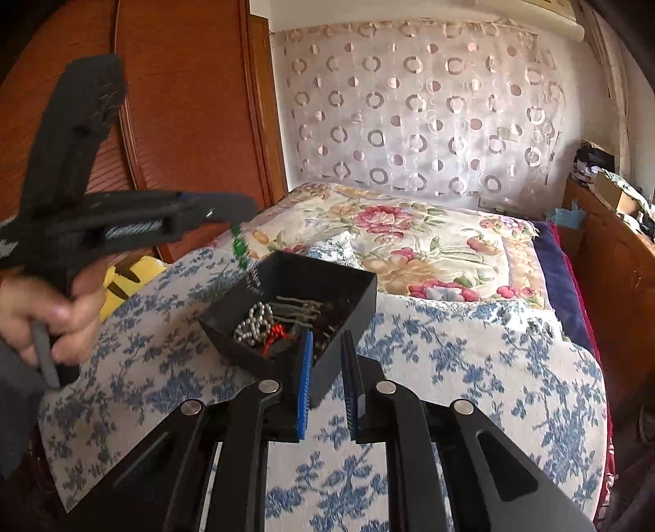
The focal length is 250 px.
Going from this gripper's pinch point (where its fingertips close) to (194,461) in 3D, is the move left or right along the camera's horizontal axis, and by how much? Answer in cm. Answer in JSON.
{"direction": "left", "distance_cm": 4.0}

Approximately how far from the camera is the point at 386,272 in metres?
0.771

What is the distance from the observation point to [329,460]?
0.153m

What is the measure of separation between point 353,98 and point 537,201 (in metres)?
1.657

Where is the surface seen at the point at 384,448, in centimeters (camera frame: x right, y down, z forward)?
(4.4, 13.1, 15.6)

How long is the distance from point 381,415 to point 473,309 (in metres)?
0.522

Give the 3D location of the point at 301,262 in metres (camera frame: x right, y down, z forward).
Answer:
(-0.027, -0.015, 0.276)

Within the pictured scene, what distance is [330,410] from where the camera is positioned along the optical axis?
189mm

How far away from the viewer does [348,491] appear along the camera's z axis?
13.0cm

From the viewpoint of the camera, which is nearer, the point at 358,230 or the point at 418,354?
the point at 418,354

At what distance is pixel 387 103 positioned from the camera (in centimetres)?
154.2

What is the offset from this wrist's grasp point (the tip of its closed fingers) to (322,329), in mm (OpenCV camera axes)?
(-5, 15, 109)

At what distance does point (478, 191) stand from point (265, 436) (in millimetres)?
2094

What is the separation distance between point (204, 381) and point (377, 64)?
2109 millimetres

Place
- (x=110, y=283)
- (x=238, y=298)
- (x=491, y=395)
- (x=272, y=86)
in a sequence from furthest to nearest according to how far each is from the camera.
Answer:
(x=272, y=86)
(x=110, y=283)
(x=238, y=298)
(x=491, y=395)

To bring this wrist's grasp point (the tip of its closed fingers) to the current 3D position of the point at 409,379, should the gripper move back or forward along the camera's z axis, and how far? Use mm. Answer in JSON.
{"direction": "forward", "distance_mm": 73}

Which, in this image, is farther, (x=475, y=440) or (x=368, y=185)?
(x=368, y=185)

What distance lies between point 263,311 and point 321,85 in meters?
2.115

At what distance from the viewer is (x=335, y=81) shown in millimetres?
1578

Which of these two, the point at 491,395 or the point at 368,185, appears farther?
the point at 368,185

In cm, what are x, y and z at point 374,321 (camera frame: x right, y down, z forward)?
(5.1, 4.8, 26.5)

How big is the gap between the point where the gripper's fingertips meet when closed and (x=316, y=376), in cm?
5.5

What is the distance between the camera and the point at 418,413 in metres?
0.065

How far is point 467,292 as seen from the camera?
0.646 m

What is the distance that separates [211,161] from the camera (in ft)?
3.141

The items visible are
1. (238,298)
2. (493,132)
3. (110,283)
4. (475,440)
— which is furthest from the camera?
(493,132)

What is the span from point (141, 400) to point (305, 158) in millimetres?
2273
